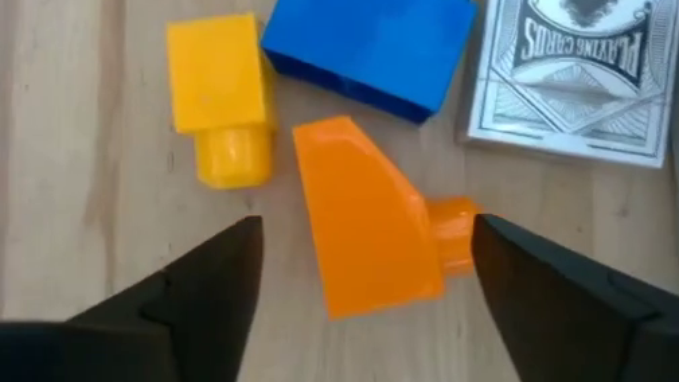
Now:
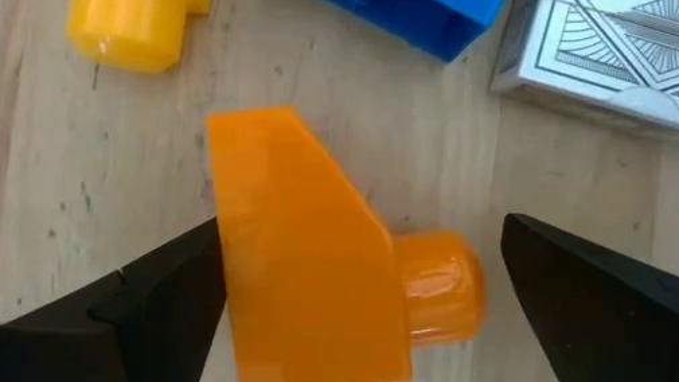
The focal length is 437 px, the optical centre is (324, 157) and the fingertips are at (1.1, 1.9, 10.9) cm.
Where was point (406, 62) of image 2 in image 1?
[392, 129]
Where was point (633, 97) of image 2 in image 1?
[552, 141]
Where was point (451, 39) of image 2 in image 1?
[419, 113]
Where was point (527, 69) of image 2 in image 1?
[473, 130]
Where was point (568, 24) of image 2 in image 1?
[499, 96]
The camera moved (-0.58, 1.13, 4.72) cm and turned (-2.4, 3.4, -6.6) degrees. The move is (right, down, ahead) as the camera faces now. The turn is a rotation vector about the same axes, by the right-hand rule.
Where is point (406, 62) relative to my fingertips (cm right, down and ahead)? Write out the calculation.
In image 1: (392, 129)
Lens distortion: small
With the camera's turn undone = (392, 129) rotated by (2.4, -3.4, 6.6) degrees = (370, 117)
Disparity in y = 117 − 62 = 55 px
Pixels from centre = 117 − 157 = -40 px
Depth = (focal length × move down − pixels from centre × move ahead) / disparity = (437 × 1.13 − (-40) × 4.72) / 55 = (493.81 − (-188.8)) / 55 = 682.61 / 55 = 12.4 cm
Right of the camera = (x − centre x) × depth / focal length = (406 − 324) × 12.4 / 437 = 2.3 cm
Down from the camera = (y − centre y) × depth / focal length = (62 − 157) × 12.4 / 437 = -2.7 cm
Offset = (right, down, depth) − fingertips = (2.3, -2.7, 12.4) − (1.1, 1.9, 10.9) = (1.2, -4.6, 1.5) cm
Would the fingertips close on that exact spot? no
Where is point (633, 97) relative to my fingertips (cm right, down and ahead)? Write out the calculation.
In image 1: (552, 141)
Lens distortion: small
With the camera's turn undone = (552, 141) rotated by (2.4, -3.4, 6.6) degrees = (522, 148)
Disparity in x = 522 − 633 = -111 px
Pixels from centre = 522 − 324 = 198 px
Depth = (focal length × move right − pixels from centre × move ahead) / disparity = (437 × (-0.58) − 198 × 4.72) / (-111) = (-253.46 − 934.56) / (-111) = -1188.02 / (-111) = 10.7 cm
Right of the camera = (x − centre x) × depth / focal length = (633 − 324) × 10.7 / 437 = 7.6 cm
Down from the camera = (y − centre y) × depth / focal length = (97 − 157) × 10.7 / 437 = -1.5 cm
Offset = (right, down, depth) − fingertips = (7.6, -1.5, 10.7) − (1.1, 1.9, 10.9) = (6.5, -3.4, -0.2) cm
Would the fingertips close on that exact spot? no
